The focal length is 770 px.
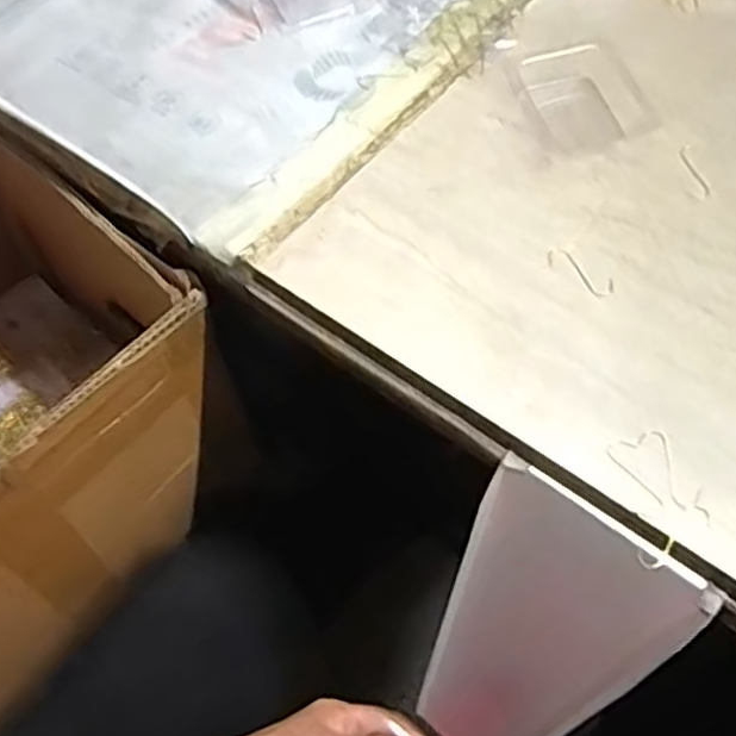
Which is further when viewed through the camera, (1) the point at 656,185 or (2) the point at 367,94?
(2) the point at 367,94

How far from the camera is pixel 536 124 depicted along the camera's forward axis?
0.507 metres

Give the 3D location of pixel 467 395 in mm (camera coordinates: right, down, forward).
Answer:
(53, 15, 415)

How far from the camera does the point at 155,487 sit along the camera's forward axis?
0.574 m

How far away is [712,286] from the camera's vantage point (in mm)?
435

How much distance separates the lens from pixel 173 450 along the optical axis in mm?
568

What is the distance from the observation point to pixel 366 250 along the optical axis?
463 mm

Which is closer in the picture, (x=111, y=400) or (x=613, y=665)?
(x=613, y=665)

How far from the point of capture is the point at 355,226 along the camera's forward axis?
473 mm

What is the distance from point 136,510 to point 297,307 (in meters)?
0.222

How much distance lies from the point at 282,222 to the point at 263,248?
22mm

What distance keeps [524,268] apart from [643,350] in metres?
0.082

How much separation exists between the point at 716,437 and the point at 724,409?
0.057 feet

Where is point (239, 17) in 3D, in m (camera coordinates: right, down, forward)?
(-0.095, -0.260, 0.577)

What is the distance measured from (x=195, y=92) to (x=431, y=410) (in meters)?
0.286

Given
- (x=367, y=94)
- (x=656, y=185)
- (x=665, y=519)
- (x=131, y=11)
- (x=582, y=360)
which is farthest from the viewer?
(x=131, y=11)

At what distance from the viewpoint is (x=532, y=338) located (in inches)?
16.87

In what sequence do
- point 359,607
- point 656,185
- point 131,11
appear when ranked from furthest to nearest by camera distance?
point 359,607
point 131,11
point 656,185

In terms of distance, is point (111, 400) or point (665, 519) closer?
point (665, 519)

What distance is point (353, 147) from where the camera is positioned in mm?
510

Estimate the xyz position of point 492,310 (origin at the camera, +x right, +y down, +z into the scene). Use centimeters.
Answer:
(7.0, -3.3, 44.0)

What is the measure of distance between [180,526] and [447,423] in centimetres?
31.0

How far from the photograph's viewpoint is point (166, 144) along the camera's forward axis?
51.2 centimetres
